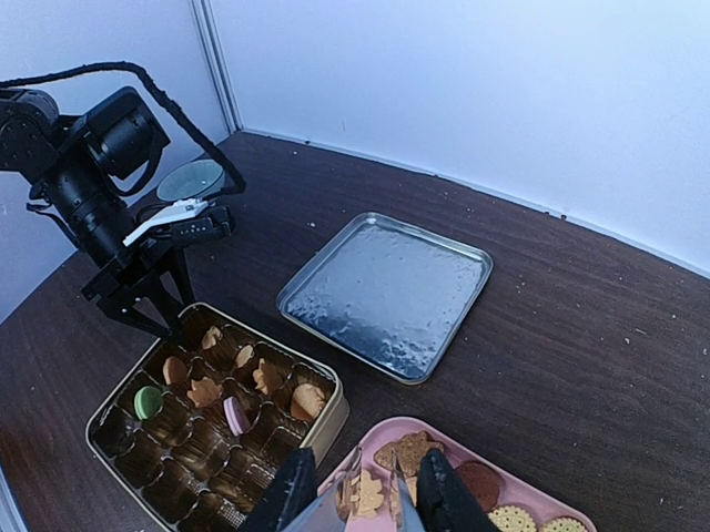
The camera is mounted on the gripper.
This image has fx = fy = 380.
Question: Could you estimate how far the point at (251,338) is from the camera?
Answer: 320 mm

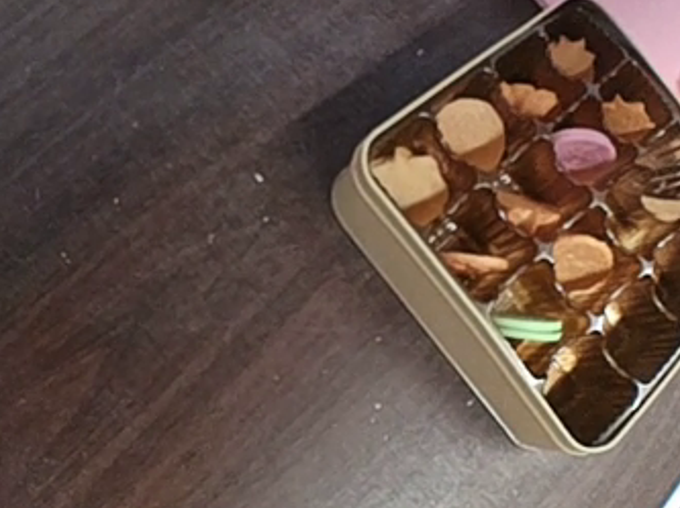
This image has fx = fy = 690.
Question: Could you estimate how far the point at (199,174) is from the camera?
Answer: 333 mm

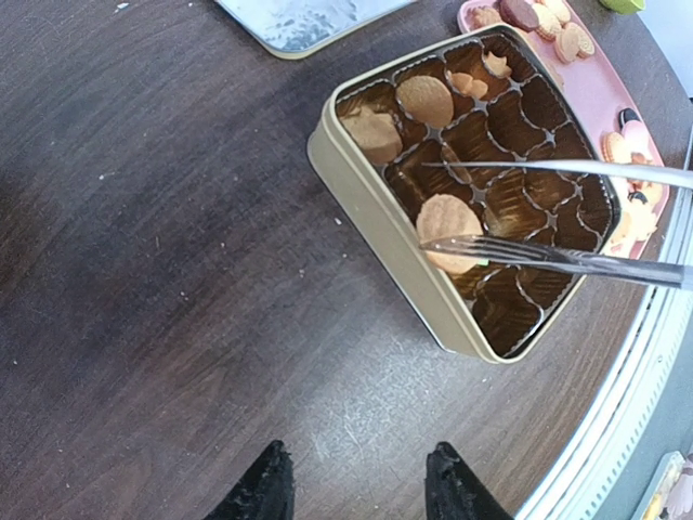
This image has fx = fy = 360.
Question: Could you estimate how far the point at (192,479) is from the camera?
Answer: 185 mm

